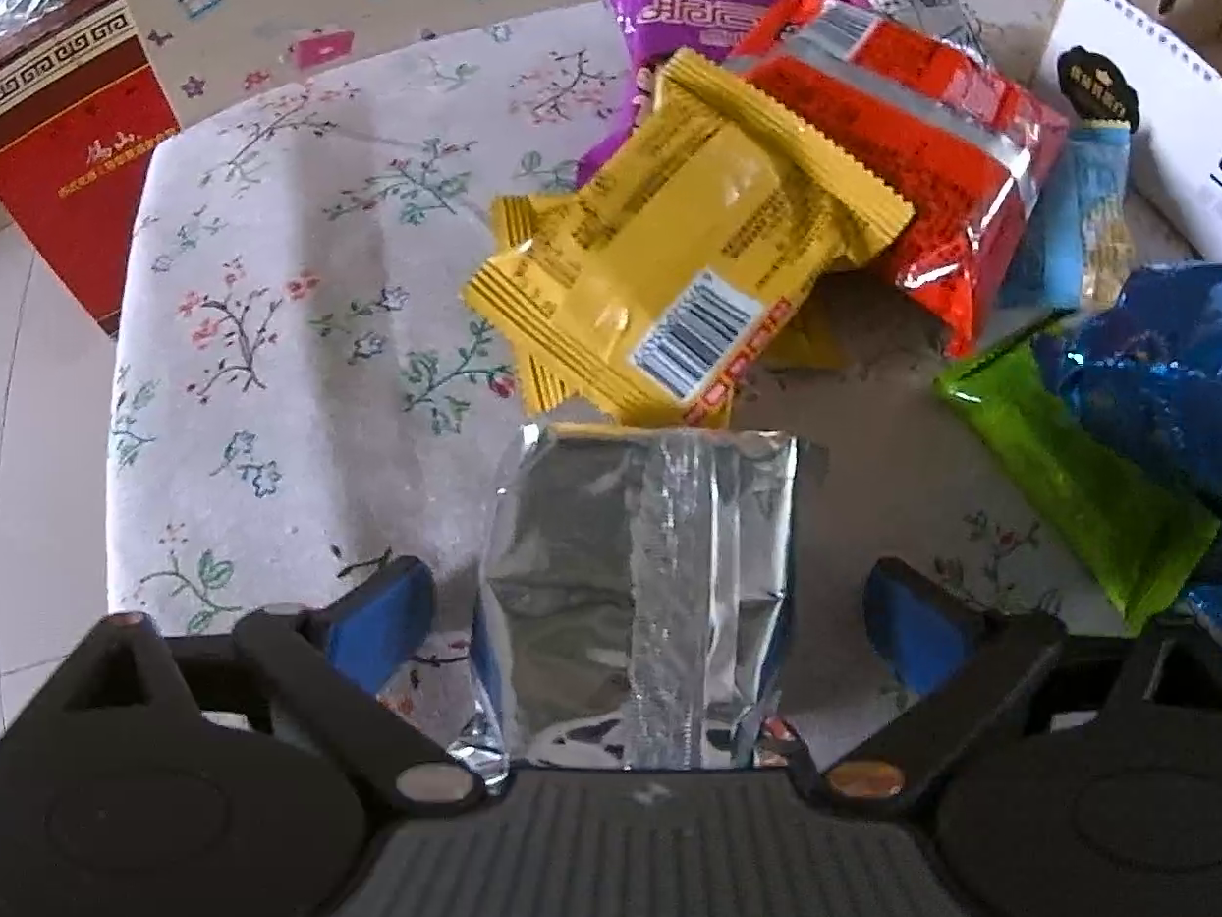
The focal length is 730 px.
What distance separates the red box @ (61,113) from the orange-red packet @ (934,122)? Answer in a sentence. The actual distance between the red box @ (61,113) and the orange-red packet @ (934,122) is close to 51.9 centimetres.
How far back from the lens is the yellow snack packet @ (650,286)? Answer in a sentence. From the viewpoint of this photo, the yellow snack packet @ (650,286) is 15.1 centimetres away.
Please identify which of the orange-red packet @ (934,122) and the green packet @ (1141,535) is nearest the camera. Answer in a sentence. Comparing how far the orange-red packet @ (934,122) and the green packet @ (1141,535) are from the camera, the nearer is the green packet.
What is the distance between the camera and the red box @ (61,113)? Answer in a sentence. The red box @ (61,113) lies at roughly 34.8 centimetres from the camera.
